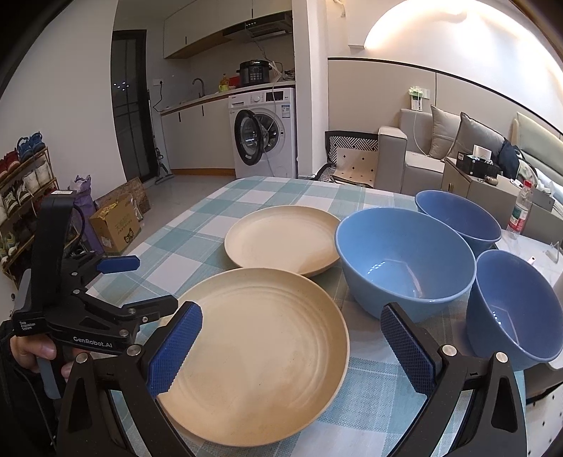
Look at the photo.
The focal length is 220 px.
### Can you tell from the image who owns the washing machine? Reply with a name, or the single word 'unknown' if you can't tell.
unknown

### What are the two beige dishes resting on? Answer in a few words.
A table with a checked tablecloth.

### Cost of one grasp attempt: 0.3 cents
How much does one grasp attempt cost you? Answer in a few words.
0.3 cents

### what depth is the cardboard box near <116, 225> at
About 127 cm

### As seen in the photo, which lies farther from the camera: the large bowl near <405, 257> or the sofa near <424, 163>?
The sofa

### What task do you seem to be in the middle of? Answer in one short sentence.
I seem to be handling or arranging bowls and plates on a table.

